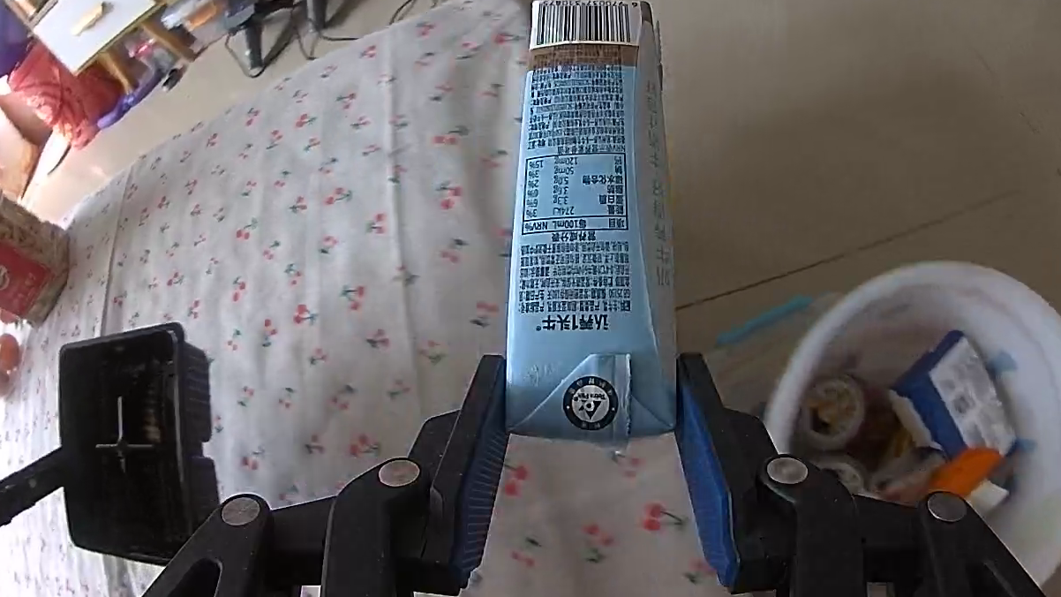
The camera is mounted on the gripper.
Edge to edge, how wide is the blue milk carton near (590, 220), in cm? Looks like 3.3 cm.
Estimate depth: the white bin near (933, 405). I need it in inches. The depth is 9.7 in.
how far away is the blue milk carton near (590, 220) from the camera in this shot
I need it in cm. Roughly 11.4 cm.
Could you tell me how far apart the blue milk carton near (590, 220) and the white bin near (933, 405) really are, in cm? Approximately 24.9 cm.
